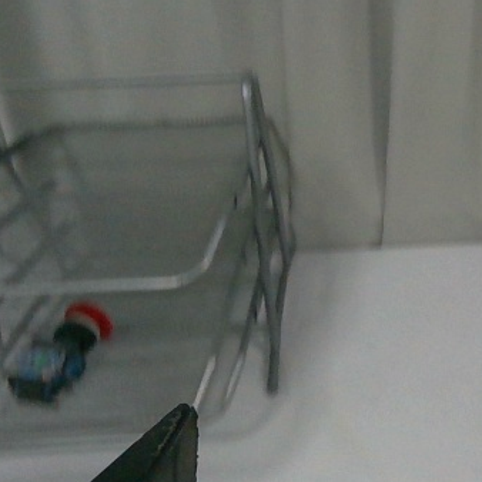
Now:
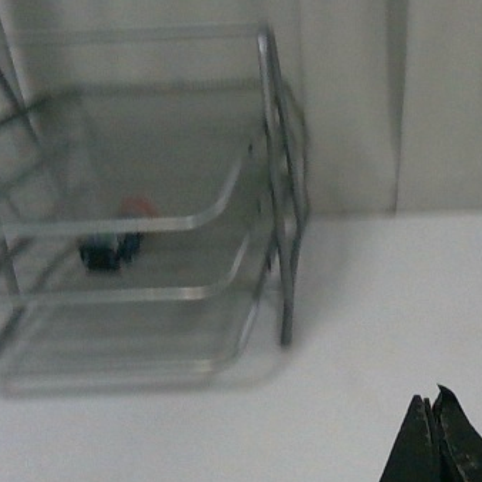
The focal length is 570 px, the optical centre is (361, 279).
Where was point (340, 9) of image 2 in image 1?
[323, 50]
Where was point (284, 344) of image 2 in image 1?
[271, 391]
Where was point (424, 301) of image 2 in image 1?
[410, 342]
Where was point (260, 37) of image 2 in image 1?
[244, 85]
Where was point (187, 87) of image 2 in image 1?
[171, 128]
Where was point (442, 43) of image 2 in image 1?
[426, 82]
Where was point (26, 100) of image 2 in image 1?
[8, 140]
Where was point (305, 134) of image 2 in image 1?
[291, 172]
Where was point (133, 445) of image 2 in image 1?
out of view
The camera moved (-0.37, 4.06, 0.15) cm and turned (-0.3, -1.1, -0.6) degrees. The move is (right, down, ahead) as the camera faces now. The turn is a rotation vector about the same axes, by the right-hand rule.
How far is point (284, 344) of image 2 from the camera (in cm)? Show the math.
In image 1: (271, 391)
Lens distortion: small
Without the rotation = (271, 391) rotated by (0.3, 1.1, 0.6) degrees = (281, 387)
Parallax in y = 387 - 344 = 43 px
Pixels from centre = 387 - 279 = 108 px
Depth = (focal length × move down - pixels from centre × move ahead) / parallax = (570 × 4.06 - 108 × 0.15) / 43 = (2314.2 - 16.2) / 43 = 2298 / 43 = 53.4 cm
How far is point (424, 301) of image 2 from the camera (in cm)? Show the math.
In image 1: (410, 342)
Lens distortion: small
Without the rotation = (410, 342) rotated by (0.3, 1.1, 0.6) degrees = (420, 340)
Parallax in y = 340 - 301 = 39 px
Pixels from centre = 340 - 279 = 61 px
Depth = (focal length × move down - pixels from centre × move ahead) / parallax = (570 × 4.06 - 61 × 0.15) / 39 = (2314.2 - 9.15) / 39 = 2305.05 / 39 = 59.1 cm
